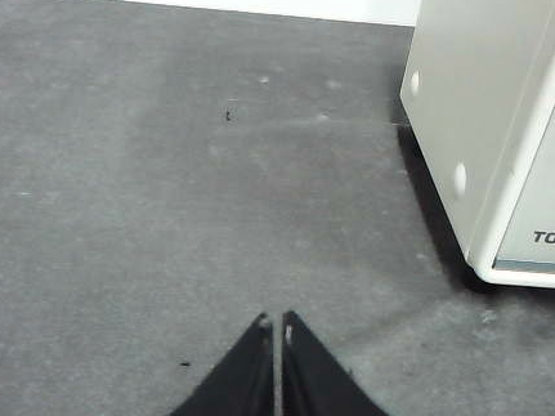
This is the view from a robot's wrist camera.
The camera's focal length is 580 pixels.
1. Check which of point (134,213) and point (482,27) is farther from the camera.
point (134,213)
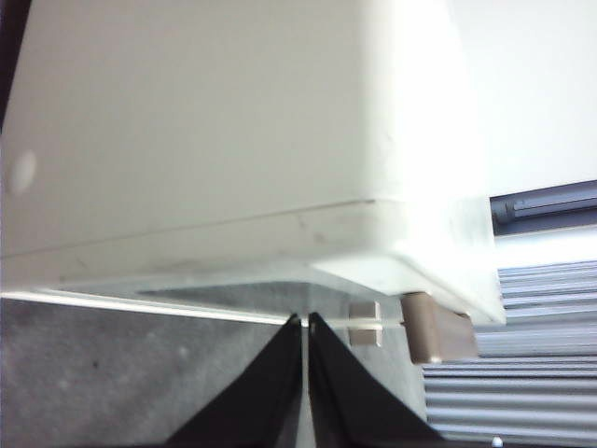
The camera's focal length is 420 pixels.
2. Check which of point (396,296) and point (284,338) is farther from the camera.
point (396,296)
